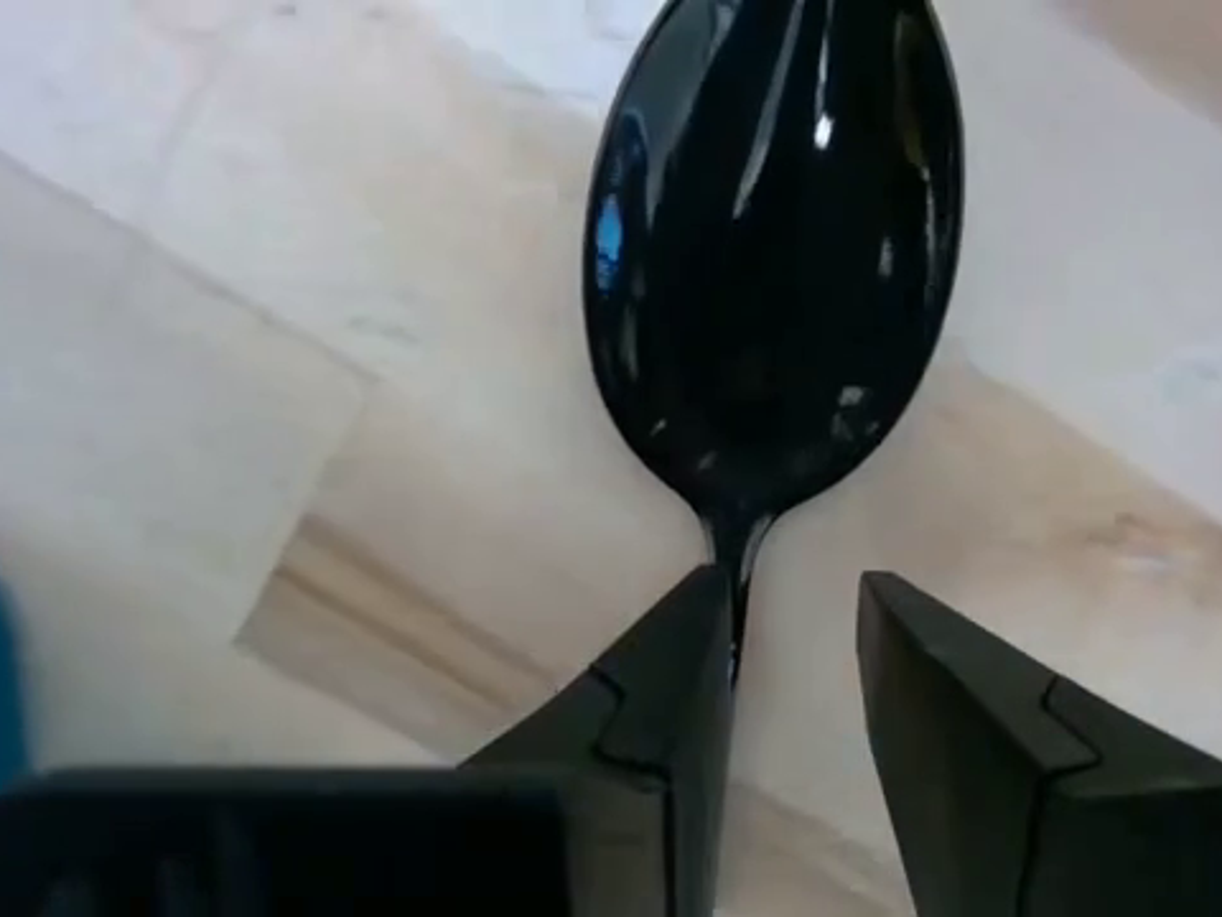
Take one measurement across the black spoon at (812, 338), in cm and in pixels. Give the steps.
Physical span: about 4.3 cm
Edge pixels: (589, 338), (938, 338)
Span in the image = 938 - 589 = 349 px
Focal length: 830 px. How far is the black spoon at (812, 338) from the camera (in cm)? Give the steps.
Distance from the camera = focal length * physical span / span in the image = 830 * 4.3 / 349 = 10.2 cm
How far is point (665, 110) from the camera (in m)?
0.092
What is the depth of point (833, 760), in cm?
12.0
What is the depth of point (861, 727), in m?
0.120
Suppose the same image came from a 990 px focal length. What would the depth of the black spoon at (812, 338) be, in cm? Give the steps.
Distance from the camera = focal length * physical span / span in the image = 990 * 4.3 / 349 = 12.2 cm
